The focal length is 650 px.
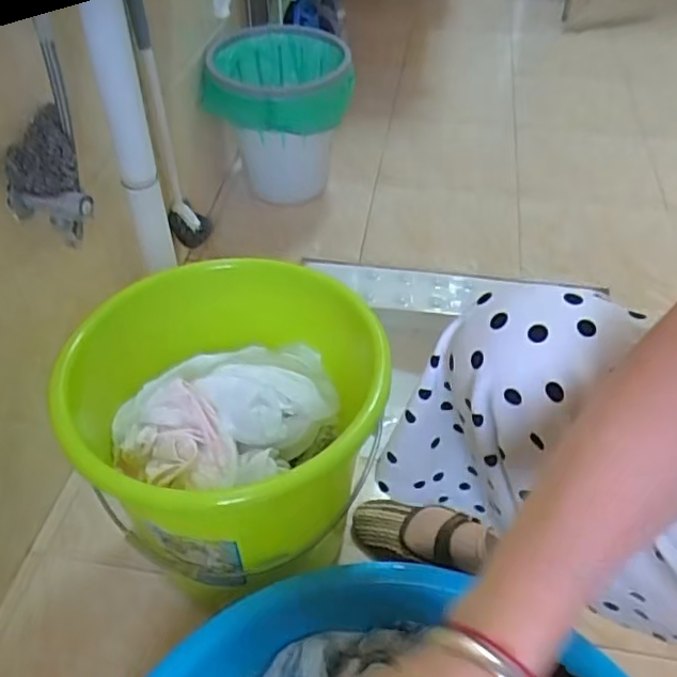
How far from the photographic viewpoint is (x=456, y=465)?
1.878ft

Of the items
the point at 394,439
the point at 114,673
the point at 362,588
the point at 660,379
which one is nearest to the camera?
the point at 660,379

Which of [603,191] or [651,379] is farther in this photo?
[603,191]

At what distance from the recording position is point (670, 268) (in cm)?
143.7

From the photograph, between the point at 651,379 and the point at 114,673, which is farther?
the point at 114,673

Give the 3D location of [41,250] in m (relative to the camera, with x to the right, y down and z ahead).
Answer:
(-0.341, -0.101, 0.742)

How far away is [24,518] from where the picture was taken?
2.515 ft

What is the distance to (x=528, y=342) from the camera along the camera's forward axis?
0.391 metres

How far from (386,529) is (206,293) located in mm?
357

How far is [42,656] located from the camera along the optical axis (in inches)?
28.29

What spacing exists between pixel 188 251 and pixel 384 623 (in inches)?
28.12

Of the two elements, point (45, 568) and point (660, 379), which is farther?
point (45, 568)

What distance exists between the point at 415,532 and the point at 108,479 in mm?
377

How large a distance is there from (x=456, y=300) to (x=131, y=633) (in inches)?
28.22

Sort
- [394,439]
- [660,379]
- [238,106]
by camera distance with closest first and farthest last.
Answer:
[660,379], [394,439], [238,106]

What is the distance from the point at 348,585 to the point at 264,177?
83.5cm

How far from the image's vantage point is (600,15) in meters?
1.949

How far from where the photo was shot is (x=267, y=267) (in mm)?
697

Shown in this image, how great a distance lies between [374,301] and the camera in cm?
114.8

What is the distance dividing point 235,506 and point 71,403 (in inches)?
6.66

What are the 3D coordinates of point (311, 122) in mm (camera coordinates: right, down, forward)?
(-49, -389, 1165)

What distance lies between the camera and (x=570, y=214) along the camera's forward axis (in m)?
1.319

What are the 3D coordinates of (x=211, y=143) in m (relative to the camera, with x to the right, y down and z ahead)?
(-0.253, -0.390, 1.297)
